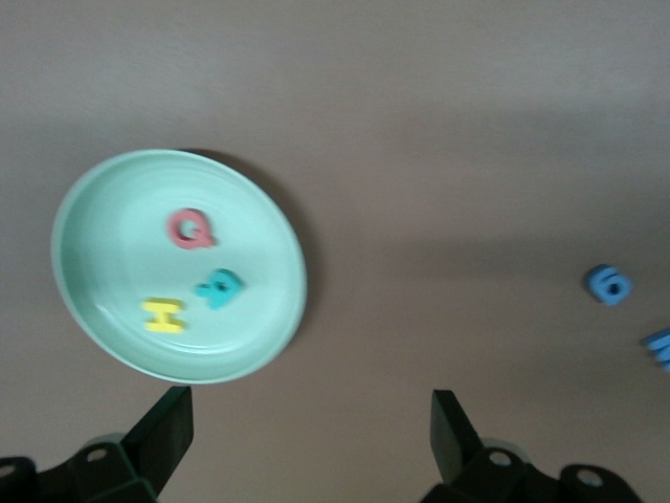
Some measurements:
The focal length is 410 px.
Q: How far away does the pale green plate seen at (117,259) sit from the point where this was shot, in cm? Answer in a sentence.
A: Measured from the camera, the pale green plate is 34.0 cm away.
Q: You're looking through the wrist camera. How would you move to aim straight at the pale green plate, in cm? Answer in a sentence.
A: Lining up the fingers on the pale green plate means moving them 17.6 cm left and 4.4 cm up.
